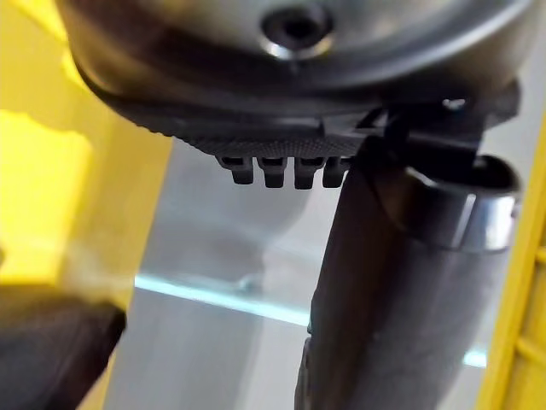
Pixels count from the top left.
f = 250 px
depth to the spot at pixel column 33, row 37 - 146 millimeters.
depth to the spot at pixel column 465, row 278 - 46 millimeters.
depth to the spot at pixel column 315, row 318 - 71 millimeters.
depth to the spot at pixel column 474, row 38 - 39 millimeters.
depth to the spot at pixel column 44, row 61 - 159 millimeters.
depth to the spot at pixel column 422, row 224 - 45 millimeters.
